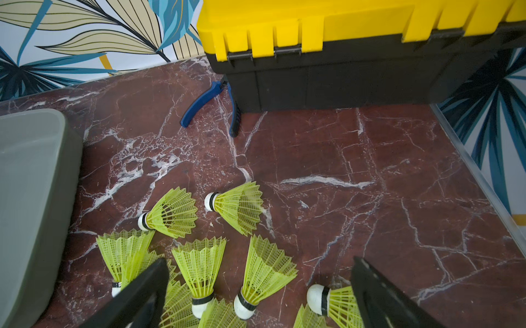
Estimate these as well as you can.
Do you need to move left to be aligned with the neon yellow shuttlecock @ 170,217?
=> yes
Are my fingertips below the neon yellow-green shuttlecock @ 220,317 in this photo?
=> No.
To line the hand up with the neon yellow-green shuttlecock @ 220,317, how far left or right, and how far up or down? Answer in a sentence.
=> Getting the TCP in line with the neon yellow-green shuttlecock @ 220,317 takes 45 mm to the left and 159 mm down.
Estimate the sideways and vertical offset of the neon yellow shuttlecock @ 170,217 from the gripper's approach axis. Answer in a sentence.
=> To line the gripper up with the neon yellow shuttlecock @ 170,217 in its own frame, it should move 125 mm to the left and 94 mm down.
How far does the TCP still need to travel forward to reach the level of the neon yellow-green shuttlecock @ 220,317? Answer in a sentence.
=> Measured along the approach axis, the fingertips are short of the neon yellow-green shuttlecock @ 220,317 by 54 mm.
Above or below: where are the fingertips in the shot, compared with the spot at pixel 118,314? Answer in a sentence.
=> In the shot, the fingertips are above the spot at pixel 118,314.
